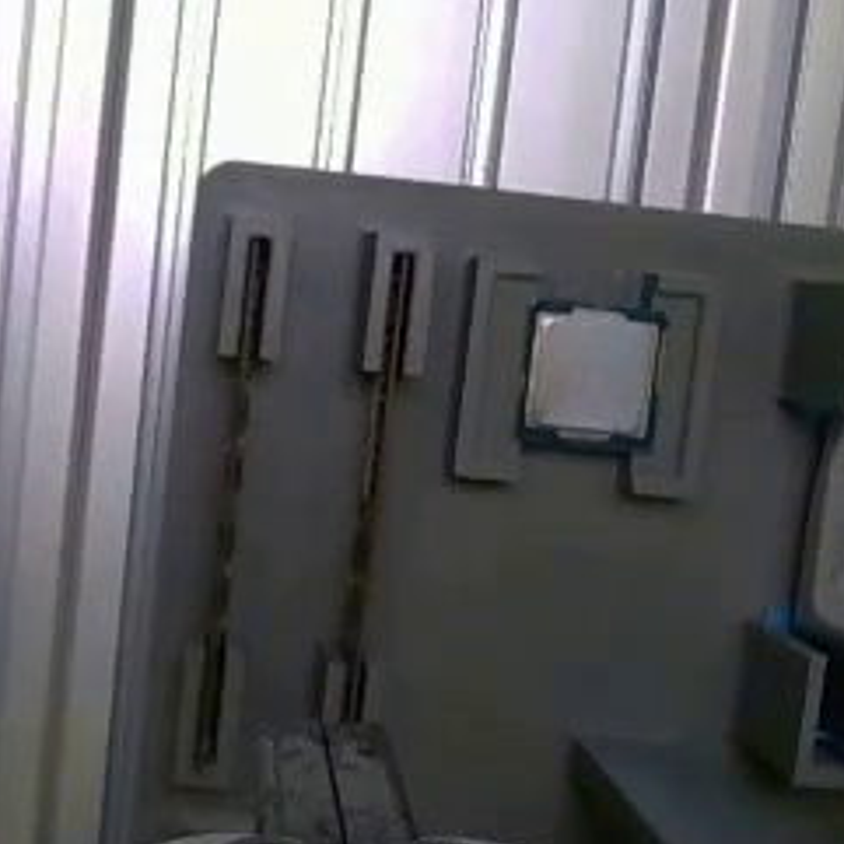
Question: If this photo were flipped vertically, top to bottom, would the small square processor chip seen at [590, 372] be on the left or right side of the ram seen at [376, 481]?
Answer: right

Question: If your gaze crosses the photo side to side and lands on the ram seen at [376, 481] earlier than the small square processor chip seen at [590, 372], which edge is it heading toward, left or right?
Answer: right

